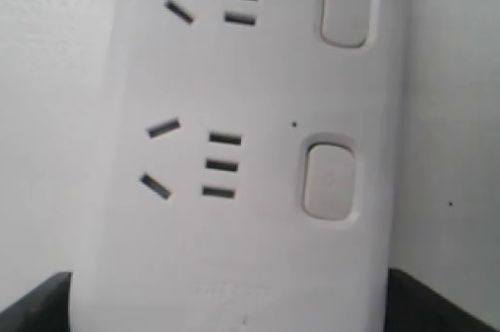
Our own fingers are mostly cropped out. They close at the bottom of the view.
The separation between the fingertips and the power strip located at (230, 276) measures 1.0 inches.
